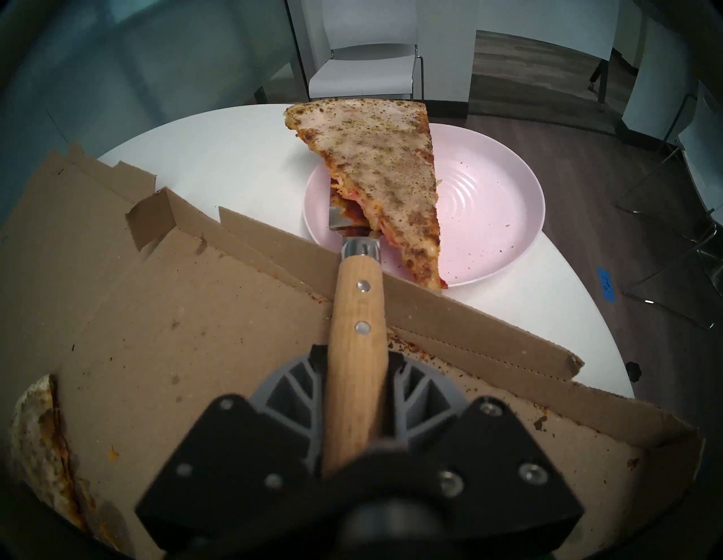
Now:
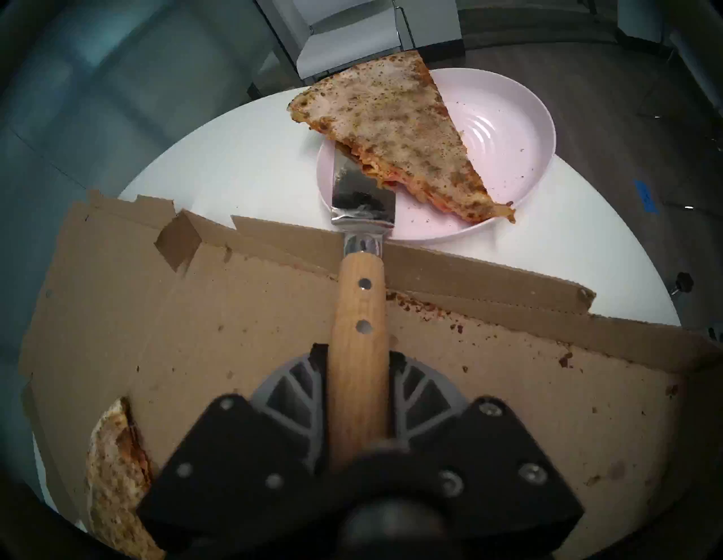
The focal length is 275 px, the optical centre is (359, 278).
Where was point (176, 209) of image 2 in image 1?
[158, 186]
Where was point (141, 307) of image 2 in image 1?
[91, 280]
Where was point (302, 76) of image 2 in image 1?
[311, 95]
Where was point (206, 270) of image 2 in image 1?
[172, 258]
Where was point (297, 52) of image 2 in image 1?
[313, 71]
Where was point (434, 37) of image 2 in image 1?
[443, 94]
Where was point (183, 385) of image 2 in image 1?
[119, 379]
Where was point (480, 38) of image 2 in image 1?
[484, 105]
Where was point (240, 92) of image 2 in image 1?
[247, 92]
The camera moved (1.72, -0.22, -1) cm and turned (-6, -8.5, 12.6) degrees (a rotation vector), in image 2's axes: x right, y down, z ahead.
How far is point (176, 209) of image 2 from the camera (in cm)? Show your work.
In image 1: (158, 186)
Lens distortion: too large to triangulate
Depth by eye ≈ 34.2 cm
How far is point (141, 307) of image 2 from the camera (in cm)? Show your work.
In image 1: (91, 280)
Lens distortion: too large to triangulate
Depth by eye ≈ 26.7 cm
